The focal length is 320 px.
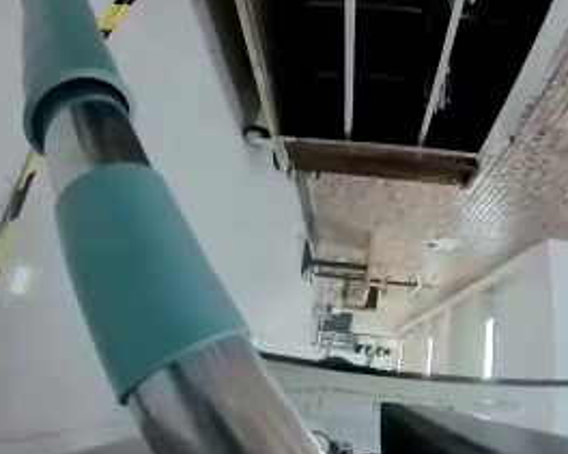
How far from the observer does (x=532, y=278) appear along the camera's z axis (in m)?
2.831

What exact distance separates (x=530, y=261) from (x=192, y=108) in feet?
11.739

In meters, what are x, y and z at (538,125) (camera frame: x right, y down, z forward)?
(1.426, -0.602, 1.469)

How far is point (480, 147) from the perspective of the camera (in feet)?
3.598

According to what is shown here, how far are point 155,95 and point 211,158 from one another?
0.393m

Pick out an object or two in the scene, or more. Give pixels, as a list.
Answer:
- handle [132,248]

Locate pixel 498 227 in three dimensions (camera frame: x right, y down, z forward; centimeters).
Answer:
(198.2, -1.3, 262.3)

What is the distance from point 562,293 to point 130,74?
12.158ft

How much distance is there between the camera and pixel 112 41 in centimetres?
62.0

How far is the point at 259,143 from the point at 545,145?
1.718m

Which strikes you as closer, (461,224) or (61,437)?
(61,437)

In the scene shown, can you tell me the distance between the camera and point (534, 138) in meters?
1.569

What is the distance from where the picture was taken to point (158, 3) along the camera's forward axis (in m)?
0.717

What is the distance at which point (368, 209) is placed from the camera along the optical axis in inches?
108.85

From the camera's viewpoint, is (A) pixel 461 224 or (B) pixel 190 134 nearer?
(B) pixel 190 134

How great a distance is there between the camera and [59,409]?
0.555m

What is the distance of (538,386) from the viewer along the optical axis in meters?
0.927

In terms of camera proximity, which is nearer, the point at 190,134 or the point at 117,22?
the point at 117,22
